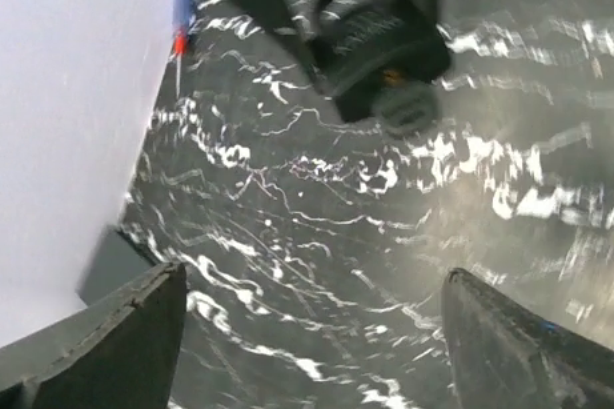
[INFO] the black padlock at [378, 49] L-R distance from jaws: 28 mm right.
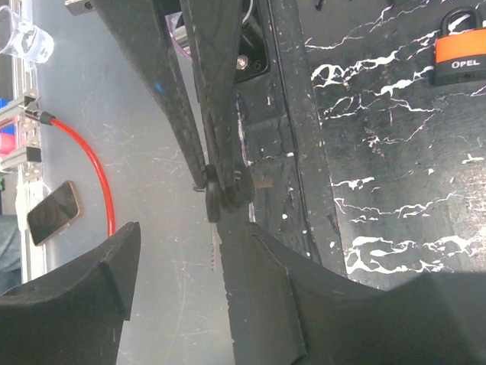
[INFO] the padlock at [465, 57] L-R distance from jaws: 258 mm right.
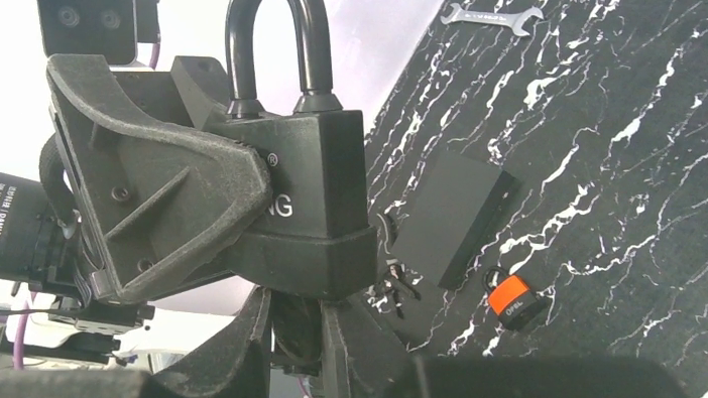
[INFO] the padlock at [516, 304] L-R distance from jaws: 223 mm right.
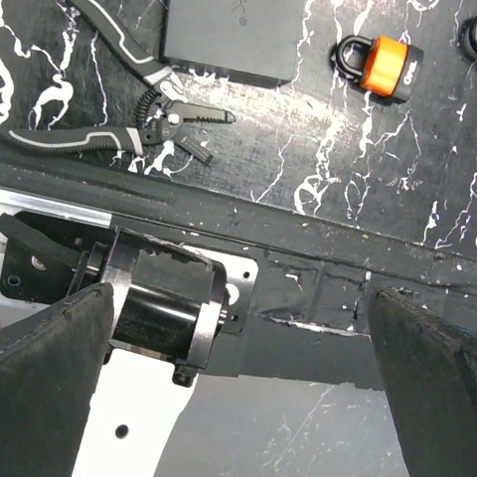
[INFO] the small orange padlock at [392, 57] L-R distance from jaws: 123 mm right.
